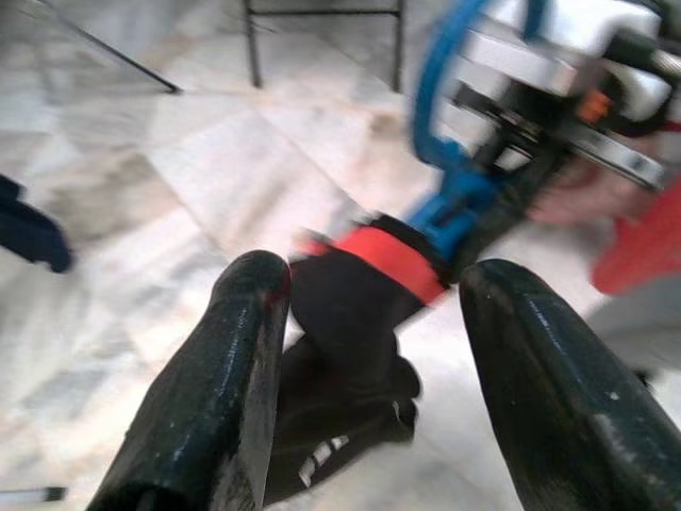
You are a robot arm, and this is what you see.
nearest to cam (the point at (537, 339)|the point at (593, 142)): the point at (537, 339)
nearest pick (the point at (120, 276), the point at (536, 327)): the point at (536, 327)
camera depth of the point at (296, 182): 41 inches
